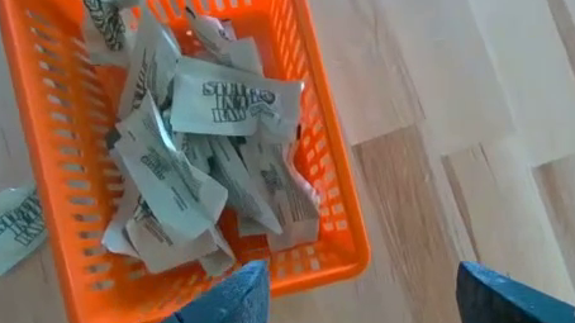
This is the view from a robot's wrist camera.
the stray packet at pixel (3, 226) left or right of hand	left
end effector to the stray packet at pixel (3, 226) axial	0.087 m
the orange bin at pixel (118, 299) left or right of hand	left
Fingers up or down in cam image for the orange bin at pixel (118, 299)	down
